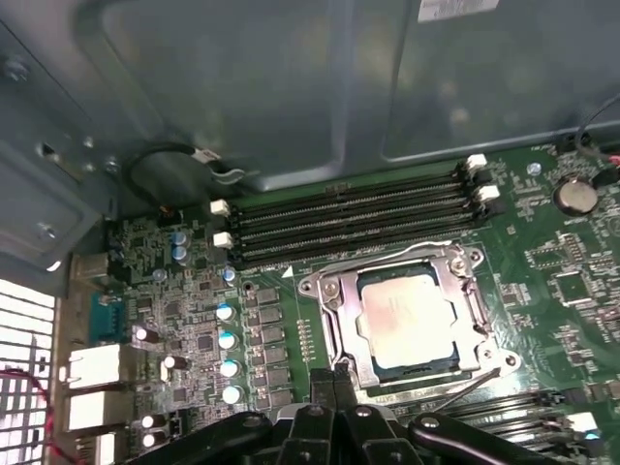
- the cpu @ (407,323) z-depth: 0.193 m
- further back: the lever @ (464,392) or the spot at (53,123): the lever @ (464,392)
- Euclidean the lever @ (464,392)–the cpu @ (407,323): 0.042 m
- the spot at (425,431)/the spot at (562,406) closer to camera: the spot at (425,431)
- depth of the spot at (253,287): 0.213 m
